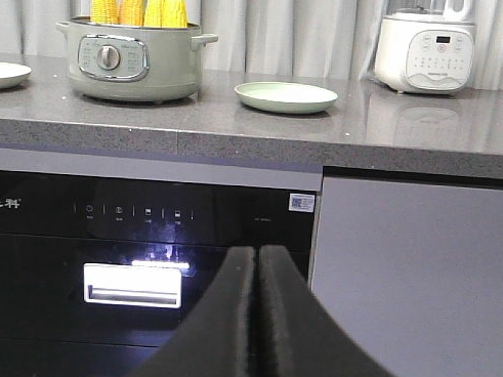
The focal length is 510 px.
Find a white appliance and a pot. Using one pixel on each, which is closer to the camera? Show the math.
White appliance: pixel (426, 44), depth: about 115.0 cm
Pot: pixel (121, 63), depth: about 85.3 cm
Compare the depths: 85.3 < 115.0
Closer: pot
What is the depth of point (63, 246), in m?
0.859
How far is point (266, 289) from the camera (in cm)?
9.6
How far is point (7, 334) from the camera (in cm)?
91.7
